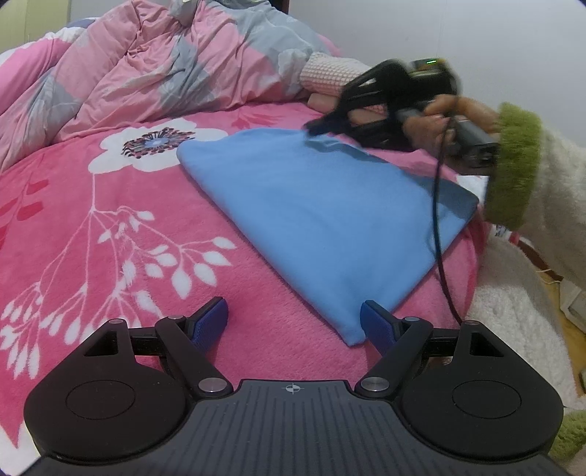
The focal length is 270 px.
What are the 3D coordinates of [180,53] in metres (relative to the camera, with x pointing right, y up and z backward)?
(-0.279, 0.455, -0.508)

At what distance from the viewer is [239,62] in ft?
1.81

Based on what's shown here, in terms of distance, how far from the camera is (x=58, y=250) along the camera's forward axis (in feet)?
0.56

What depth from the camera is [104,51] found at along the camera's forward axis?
1.436 feet

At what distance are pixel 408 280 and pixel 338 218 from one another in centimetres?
7.0

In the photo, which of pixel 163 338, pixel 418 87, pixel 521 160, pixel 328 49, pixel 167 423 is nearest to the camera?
pixel 167 423

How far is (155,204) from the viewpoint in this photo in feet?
0.77

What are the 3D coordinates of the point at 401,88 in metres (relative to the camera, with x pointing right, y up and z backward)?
(0.118, 0.171, -0.257)

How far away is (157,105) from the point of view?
0.48 metres

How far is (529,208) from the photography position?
172 millimetres

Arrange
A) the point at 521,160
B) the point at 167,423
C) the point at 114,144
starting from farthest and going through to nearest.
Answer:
the point at 114,144 > the point at 521,160 > the point at 167,423

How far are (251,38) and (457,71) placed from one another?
1024 millimetres

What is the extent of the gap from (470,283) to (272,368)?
0.18 metres

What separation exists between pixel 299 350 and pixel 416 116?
253mm

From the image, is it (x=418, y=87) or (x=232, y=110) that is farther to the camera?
(x=232, y=110)

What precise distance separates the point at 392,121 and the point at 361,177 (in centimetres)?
9.0

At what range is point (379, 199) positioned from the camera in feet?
0.77

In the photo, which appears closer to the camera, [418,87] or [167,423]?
[167,423]

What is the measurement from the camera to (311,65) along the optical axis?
0.61m

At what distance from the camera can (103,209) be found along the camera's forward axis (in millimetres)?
225

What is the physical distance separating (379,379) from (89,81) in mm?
752

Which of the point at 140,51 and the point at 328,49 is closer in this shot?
the point at 140,51

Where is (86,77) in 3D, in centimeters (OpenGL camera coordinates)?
(-49.5, 38.9, -42.1)
